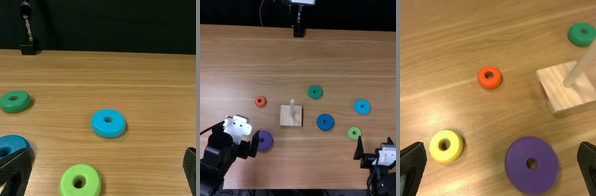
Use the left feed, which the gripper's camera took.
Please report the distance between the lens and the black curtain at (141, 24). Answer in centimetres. The black curtain at (141, 24) sits about 60.8 cm away.
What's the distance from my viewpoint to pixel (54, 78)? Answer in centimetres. The depth is 43.7 cm.
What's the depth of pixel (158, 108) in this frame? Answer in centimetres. The camera is 34.6 cm from pixel (158, 108).
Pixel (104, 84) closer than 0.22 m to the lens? No.
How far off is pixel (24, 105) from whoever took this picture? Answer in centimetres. Approximately 33.0 cm.
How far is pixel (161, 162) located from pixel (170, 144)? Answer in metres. ~0.042 m
